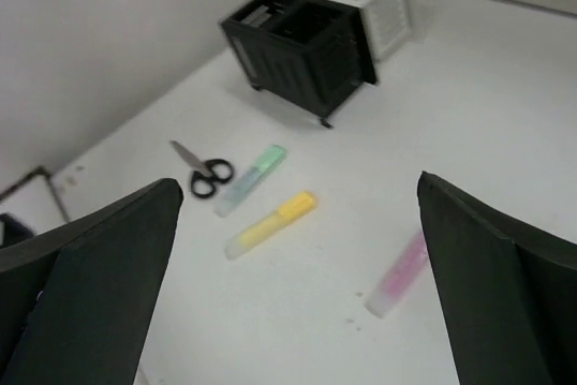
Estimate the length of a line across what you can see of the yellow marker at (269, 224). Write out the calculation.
Real size ≈ 12.2 cm
Edge pixels: (225, 253), (314, 196)
Size in pixels = √((314 - 225)² + (253 - 196)²) = 106 px
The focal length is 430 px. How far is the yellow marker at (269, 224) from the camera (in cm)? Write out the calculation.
Depth = focal length × real size / size in pixels = 430 × 12.2 / 106 = 49.5 cm
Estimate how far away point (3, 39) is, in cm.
62.1
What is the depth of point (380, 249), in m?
0.442
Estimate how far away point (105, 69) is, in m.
0.727
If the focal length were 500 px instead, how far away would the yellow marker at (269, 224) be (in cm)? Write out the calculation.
Depth = focal length × real size / size in pixels = 500 × 12.2 / 106 = 57.5 cm
